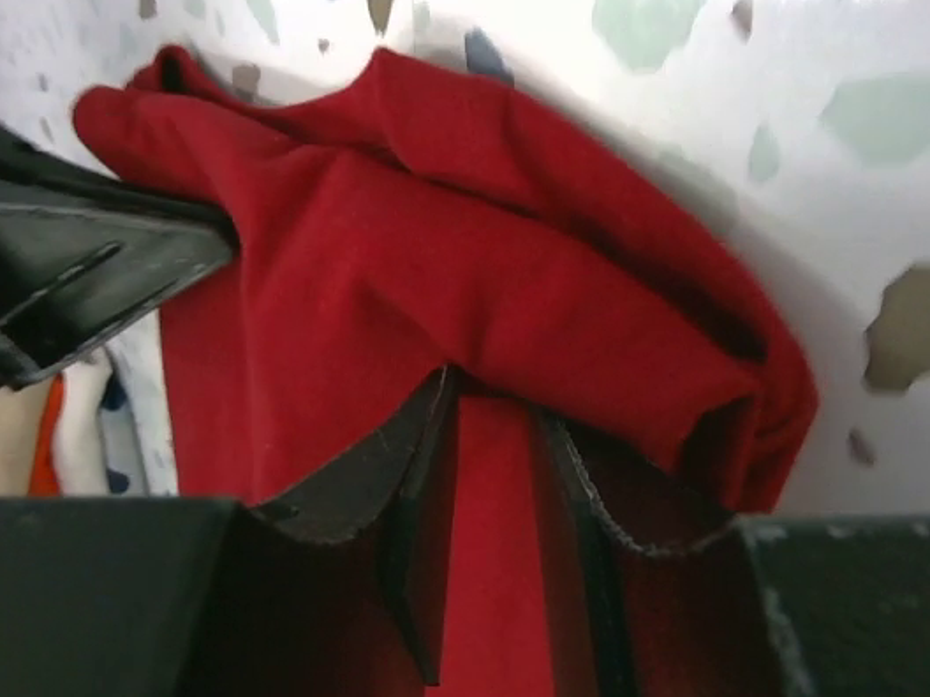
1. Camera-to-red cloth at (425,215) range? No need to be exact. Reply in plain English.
The red cloth at (425,215) sits about 5 inches away.
